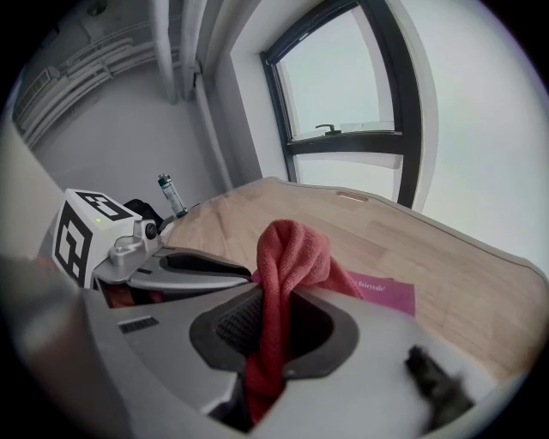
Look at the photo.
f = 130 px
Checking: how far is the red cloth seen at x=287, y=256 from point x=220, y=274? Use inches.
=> Around 2.5 inches.
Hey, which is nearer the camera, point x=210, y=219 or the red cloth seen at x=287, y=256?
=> The red cloth seen at x=287, y=256.
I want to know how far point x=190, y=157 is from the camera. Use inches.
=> Around 59.9 inches.
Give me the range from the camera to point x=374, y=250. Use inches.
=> Around 7.7 inches.
